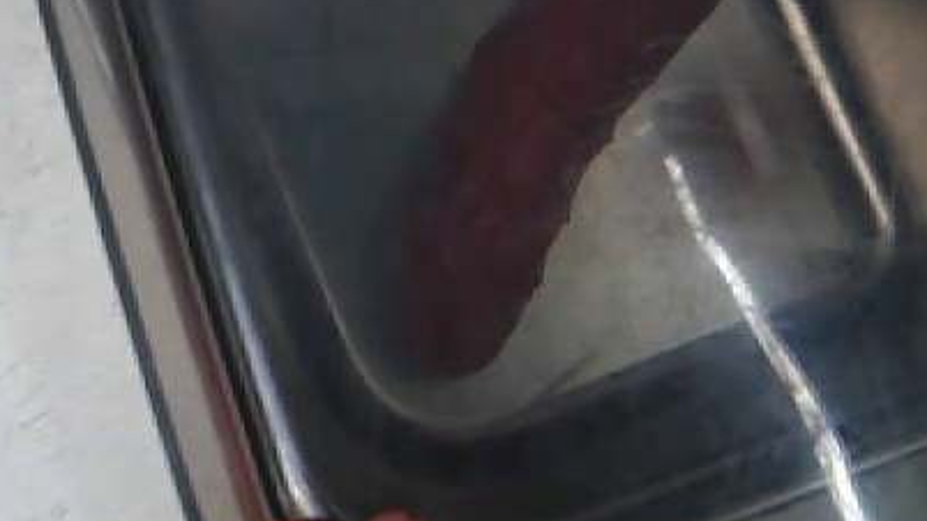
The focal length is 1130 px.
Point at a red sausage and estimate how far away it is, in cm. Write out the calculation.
Pixel: (554, 127)
Endpoints: (466, 65), (600, 149)
Size in the image = sqrt((600 - 466)**2 + (149 - 65)**2) = 158 px
Actual size ~ 2.8 cm
Depth = focal length * actual size / size in the image = 1130 * 2.8 / 158 = 20.0 cm
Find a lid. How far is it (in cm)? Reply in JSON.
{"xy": [716, 429], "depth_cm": 20.4}
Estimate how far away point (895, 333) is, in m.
0.203
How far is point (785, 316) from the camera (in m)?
0.206
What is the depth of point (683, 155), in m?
0.207
